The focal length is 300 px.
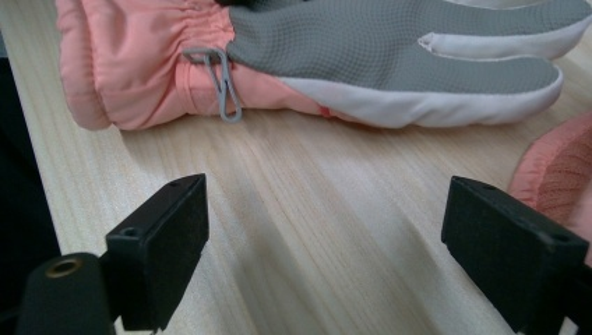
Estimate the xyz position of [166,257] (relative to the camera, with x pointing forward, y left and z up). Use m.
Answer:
(0.066, 0.028, -0.020)

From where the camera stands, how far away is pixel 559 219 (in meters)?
0.11

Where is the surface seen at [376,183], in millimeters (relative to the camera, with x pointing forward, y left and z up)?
(124, -33, -7)

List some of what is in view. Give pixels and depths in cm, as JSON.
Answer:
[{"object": "grey-palmed glove", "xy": [391, 57], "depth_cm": 11.7}]

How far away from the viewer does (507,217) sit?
66 mm

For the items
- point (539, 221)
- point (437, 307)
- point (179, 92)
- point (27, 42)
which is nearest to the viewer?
point (539, 221)

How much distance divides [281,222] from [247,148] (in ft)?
0.12

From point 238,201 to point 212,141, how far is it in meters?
0.03

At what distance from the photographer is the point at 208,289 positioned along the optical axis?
0.11 meters

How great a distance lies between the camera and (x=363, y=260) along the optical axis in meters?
0.11

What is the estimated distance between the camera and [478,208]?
75 millimetres

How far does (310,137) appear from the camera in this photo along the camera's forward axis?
135 millimetres

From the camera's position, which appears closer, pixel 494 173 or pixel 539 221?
pixel 539 221

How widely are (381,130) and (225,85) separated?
2.75 inches

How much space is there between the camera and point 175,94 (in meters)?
0.13

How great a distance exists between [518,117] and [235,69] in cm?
11.5

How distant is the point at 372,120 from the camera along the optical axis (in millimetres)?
124

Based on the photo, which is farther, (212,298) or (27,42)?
(27,42)
